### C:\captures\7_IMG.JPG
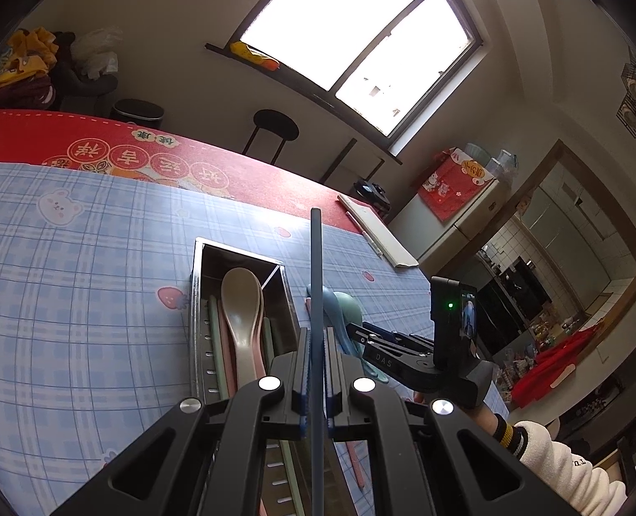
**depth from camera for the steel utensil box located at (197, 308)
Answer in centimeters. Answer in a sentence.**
The steel utensil box located at (197, 308) has a depth from the camera of 16.8cm.

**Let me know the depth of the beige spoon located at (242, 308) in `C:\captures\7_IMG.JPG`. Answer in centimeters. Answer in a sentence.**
Seen from the camera, the beige spoon located at (242, 308) in `C:\captures\7_IMG.JPG` lies at a depth of 22.2cm.

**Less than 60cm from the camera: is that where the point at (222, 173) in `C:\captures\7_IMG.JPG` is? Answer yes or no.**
Yes.

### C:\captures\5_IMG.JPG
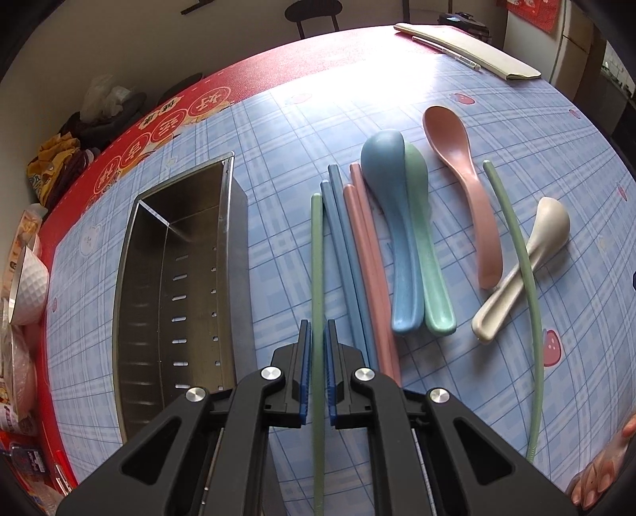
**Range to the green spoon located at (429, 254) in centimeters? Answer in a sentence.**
The camera sees the green spoon located at (429, 254) at a depth of 12.9cm.

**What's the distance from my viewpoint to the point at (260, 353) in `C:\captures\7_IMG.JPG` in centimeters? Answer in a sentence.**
Relative to the camera, the point at (260, 353) in `C:\captures\7_IMG.JPG` sits at a depth of 19.6cm.

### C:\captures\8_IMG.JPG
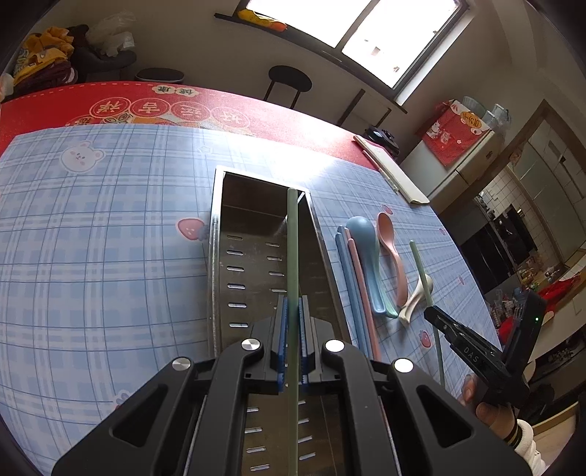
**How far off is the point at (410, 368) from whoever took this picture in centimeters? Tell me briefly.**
The point at (410, 368) sits 6.2cm from the camera.

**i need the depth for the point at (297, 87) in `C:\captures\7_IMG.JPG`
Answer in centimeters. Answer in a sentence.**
The distance between the lens and the point at (297, 87) in `C:\captures\7_IMG.JPG` is 108.1cm.

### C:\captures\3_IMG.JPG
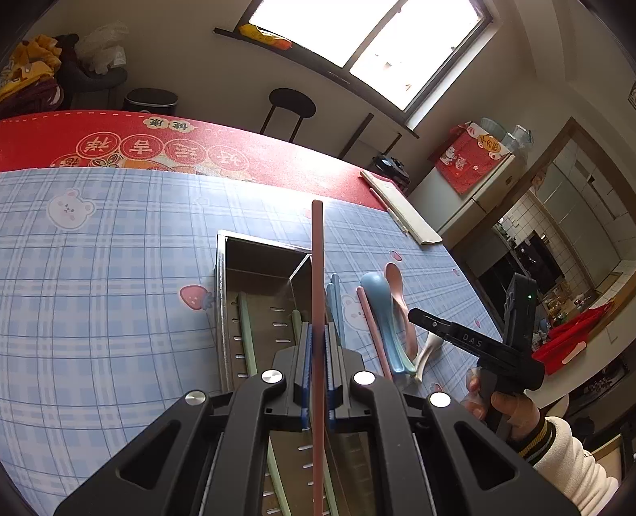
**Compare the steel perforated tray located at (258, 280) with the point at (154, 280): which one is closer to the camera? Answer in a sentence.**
Of the point at (154, 280) and the steel perforated tray located at (258, 280), the one nearer the lens is the point at (154, 280).

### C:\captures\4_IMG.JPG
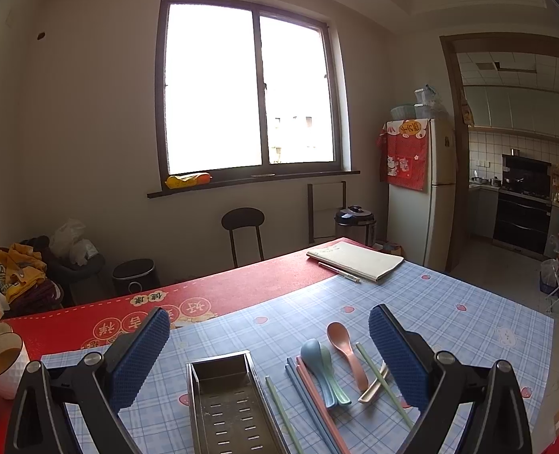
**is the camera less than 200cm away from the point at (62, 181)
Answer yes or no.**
Yes.

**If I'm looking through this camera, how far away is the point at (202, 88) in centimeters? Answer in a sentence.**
The estimated depth of the point at (202, 88) from the camera is 132.4cm.

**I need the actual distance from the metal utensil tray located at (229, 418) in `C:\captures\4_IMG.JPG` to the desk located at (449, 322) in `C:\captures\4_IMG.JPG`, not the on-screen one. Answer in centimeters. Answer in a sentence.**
Measured point to point, the metal utensil tray located at (229, 418) in `C:\captures\4_IMG.JPG` and the desk located at (449, 322) in `C:\captures\4_IMG.JPG` are 43.5cm apart.

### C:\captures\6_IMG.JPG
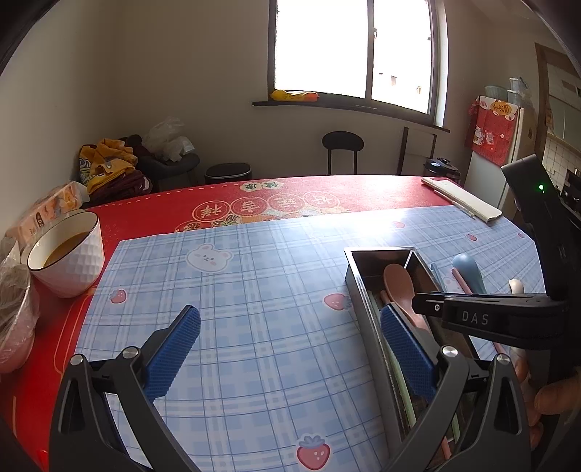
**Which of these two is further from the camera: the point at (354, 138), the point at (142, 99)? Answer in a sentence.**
Between the point at (354, 138) and the point at (142, 99), the more distant from the lens is the point at (354, 138).

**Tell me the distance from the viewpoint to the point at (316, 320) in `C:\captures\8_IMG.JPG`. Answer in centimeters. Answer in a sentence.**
The image puts the point at (316, 320) in `C:\captures\8_IMG.JPG` at a depth of 9.7cm.

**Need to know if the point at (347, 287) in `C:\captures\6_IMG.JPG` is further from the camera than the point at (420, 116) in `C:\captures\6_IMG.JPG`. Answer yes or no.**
No.

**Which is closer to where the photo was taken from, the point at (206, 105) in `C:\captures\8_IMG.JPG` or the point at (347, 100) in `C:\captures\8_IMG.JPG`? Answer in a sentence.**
Comparing the point at (206, 105) in `C:\captures\8_IMG.JPG` with the point at (347, 100) in `C:\captures\8_IMG.JPG`, the nearer to the camera is the point at (206, 105) in `C:\captures\8_IMG.JPG`.

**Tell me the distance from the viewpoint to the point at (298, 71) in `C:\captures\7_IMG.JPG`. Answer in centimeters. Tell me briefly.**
The point at (298, 71) in `C:\captures\7_IMG.JPG` is at a depth of 113.6cm.

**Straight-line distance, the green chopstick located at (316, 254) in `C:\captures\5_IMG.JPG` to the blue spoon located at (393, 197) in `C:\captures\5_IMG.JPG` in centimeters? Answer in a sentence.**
The real-world distance between the green chopstick located at (316, 254) in `C:\captures\5_IMG.JPG` and the blue spoon located at (393, 197) in `C:\captures\5_IMG.JPG` is approximately 5.7cm.

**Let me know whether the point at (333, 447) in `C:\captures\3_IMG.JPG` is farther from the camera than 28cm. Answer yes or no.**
No.

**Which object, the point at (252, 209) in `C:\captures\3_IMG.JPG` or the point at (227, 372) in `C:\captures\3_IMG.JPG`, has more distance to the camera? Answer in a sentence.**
Checking the point at (252, 209) in `C:\captures\3_IMG.JPG` against the point at (227, 372) in `C:\captures\3_IMG.JPG`, the farther from the camera turns out to be the point at (252, 209) in `C:\captures\3_IMG.JPG`.

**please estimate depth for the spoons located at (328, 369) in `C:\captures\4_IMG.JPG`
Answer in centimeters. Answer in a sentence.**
Measured from the camera, the spoons located at (328, 369) in `C:\captures\4_IMG.JPG` is 31.7cm away.

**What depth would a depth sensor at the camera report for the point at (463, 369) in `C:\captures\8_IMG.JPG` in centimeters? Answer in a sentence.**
The point at (463, 369) in `C:\captures\8_IMG.JPG` has a depth from the camera of 24.8cm.

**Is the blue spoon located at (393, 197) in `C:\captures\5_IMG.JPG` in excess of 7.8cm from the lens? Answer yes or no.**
Yes.

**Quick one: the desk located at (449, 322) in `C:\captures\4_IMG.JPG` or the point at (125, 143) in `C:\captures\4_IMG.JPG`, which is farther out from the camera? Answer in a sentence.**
Of the point at (125, 143) in `C:\captures\4_IMG.JPG` and the desk located at (449, 322) in `C:\captures\4_IMG.JPG`, the one sitting further away is the point at (125, 143) in `C:\captures\4_IMG.JPG`.

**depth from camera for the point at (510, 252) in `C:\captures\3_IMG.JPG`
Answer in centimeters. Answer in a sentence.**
The range from the camera to the point at (510, 252) in `C:\captures\3_IMG.JPG` is 277.0cm.

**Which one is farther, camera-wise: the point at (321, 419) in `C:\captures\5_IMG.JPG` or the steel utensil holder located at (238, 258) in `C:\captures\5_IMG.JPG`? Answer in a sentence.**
Ranking the point at (321, 419) in `C:\captures\5_IMG.JPG` and the steel utensil holder located at (238, 258) in `C:\captures\5_IMG.JPG` by depth, the farther comes out as the steel utensil holder located at (238, 258) in `C:\captures\5_IMG.JPG`.

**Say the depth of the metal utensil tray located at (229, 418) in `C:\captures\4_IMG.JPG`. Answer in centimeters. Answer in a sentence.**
The camera sees the metal utensil tray located at (229, 418) in `C:\captures\4_IMG.JPG` at a depth of 24.3cm.

